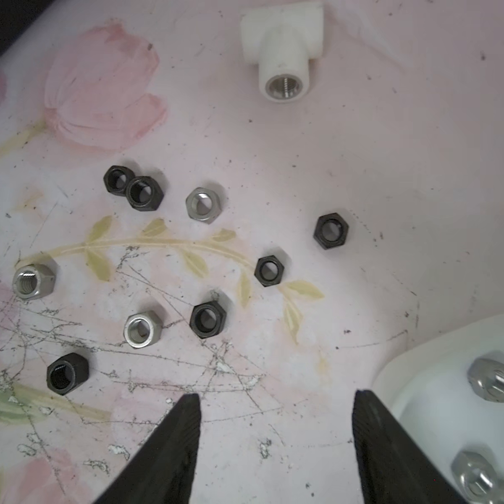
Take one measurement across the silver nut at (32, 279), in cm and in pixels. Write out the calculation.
True size: about 2.6 cm
Opposite edges: (28, 265), (38, 298)
Size in the image = sqrt((38 - 28)^2 + (298 - 265)^2) = 34 px
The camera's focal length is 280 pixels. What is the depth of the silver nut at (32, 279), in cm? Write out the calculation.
Distance = focal length * true size / size in the image = 280 * 2.6 / 34 = 21.4 cm
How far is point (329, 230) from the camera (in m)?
0.225
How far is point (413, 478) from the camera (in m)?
0.060
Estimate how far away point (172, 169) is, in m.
0.238
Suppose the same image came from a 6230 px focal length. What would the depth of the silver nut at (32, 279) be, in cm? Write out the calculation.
Distance = focal length * true size / size in the image = 6230 * 2.6 / 34 = 476.4 cm
